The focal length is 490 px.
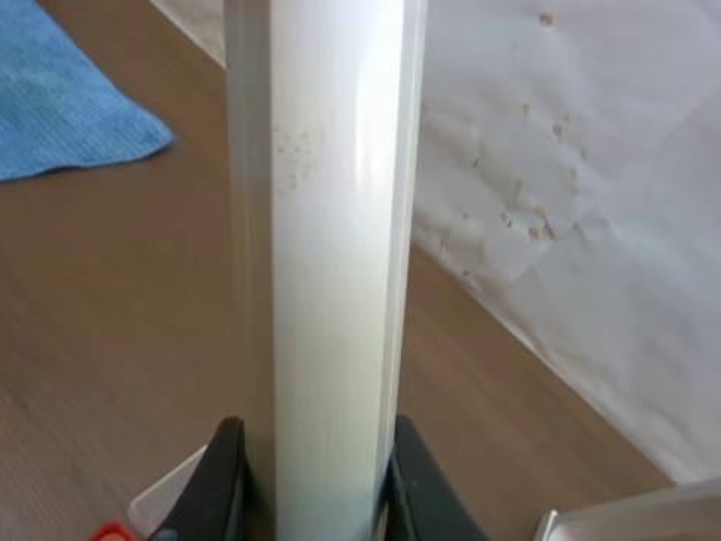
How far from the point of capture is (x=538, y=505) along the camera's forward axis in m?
0.397

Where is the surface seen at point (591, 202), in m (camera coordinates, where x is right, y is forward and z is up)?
(0.211, 0.474, 0.063)

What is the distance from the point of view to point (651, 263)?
18.36 inches

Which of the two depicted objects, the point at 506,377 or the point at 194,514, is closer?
the point at 194,514

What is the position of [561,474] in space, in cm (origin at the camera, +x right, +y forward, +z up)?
(17.0, 43.4, -17.4)

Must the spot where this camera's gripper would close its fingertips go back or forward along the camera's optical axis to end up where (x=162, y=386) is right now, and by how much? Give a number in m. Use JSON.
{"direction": "forward", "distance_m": 0.204}

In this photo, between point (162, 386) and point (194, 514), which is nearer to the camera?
point (194, 514)

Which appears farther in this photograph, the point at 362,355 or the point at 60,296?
the point at 60,296

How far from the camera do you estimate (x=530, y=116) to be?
1.567 ft

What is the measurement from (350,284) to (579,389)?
531 millimetres

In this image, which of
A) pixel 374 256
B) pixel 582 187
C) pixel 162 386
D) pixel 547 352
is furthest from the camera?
pixel 547 352

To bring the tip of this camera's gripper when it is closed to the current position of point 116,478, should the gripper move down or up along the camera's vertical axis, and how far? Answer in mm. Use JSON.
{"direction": "down", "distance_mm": 82}

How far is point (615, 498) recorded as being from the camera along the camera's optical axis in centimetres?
44.7

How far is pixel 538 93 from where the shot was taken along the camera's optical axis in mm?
470

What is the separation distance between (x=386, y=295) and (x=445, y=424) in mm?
366

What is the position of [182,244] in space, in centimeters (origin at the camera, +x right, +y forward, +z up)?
(-14.7, 39.3, 2.2)

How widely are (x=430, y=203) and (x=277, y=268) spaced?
503mm

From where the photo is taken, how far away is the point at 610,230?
47.4 centimetres

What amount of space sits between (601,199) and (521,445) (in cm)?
23.3

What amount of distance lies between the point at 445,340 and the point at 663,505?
0.696 ft

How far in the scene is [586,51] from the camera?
1.451ft

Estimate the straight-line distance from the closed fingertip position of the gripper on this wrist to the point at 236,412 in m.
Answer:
0.240

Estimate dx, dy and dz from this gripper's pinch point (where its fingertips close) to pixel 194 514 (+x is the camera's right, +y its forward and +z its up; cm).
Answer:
(-1.4, -3.3, -0.3)

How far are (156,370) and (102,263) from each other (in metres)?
0.094

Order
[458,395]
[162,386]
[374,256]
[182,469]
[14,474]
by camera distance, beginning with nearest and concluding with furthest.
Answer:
[374,256], [14,474], [182,469], [162,386], [458,395]

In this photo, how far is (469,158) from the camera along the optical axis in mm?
517

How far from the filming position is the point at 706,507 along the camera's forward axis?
0.925ft
